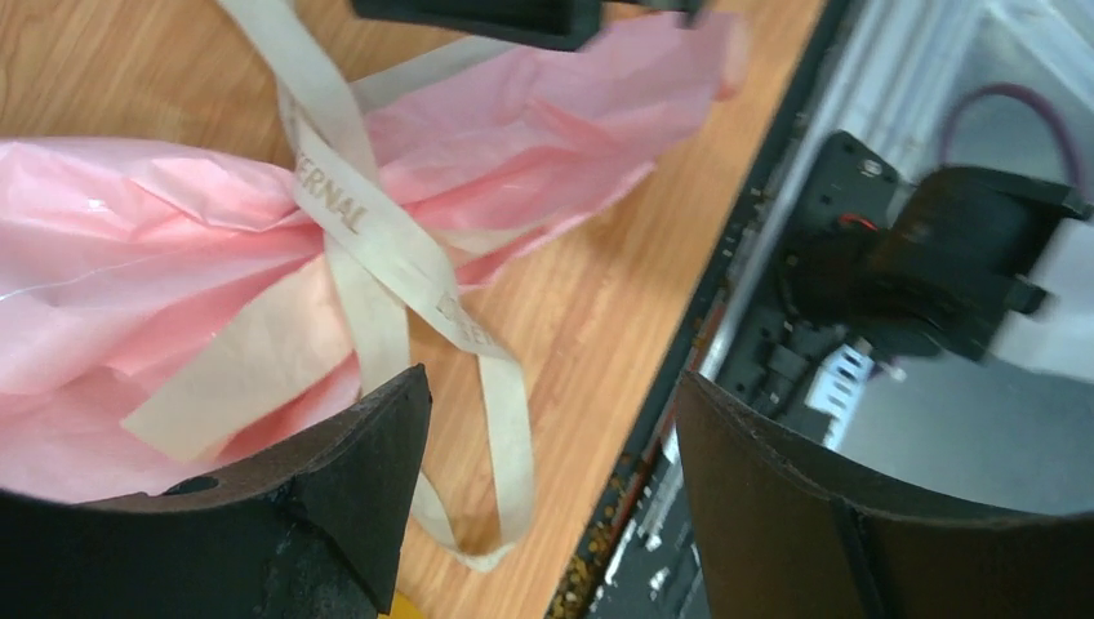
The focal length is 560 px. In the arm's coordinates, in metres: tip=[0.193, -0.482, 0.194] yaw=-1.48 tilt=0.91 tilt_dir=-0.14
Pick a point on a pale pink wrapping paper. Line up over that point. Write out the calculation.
Pale pink wrapping paper: pixel (154, 228)
Going straight down, the gripper lands at: (477, 346)
Offset right in the image ~ -0.134 m
Offset up in the image ~ 0.049 m
Image right, in the arm's axes = (cos(yaw), sin(yaw)) = (cos(-1.48), sin(-1.48)) = (0.091, -0.996)
Image up, in the arm's axes = (-sin(yaw), cos(yaw)) = (0.996, 0.091)
Move = offset right * image right + offset up * image up = -0.134 * (0.091, -0.996) + 0.049 * (0.996, 0.091) = (0.037, 0.138) m
Goal = tip + move = (0.193, -0.482) + (0.037, 0.138) = (0.230, -0.344) m
Distance to move = sqrt(0.037**2 + 0.138**2) = 0.143 m
Lined up already (within 0.02 m)? 0.143 >= 0.02, so no
